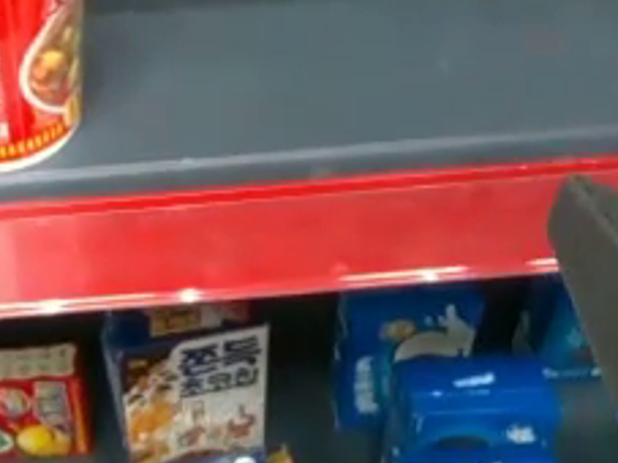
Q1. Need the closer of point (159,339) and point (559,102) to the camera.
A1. point (559,102)

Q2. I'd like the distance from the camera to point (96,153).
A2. 31.4 cm

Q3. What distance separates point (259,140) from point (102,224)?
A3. 6.6 cm

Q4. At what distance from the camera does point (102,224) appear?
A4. 30.2 cm

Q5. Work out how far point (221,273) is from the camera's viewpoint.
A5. 31.4 cm

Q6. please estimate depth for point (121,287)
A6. 31.0 cm

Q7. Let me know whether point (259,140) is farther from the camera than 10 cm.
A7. yep

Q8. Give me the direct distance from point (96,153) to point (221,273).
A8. 6.3 cm

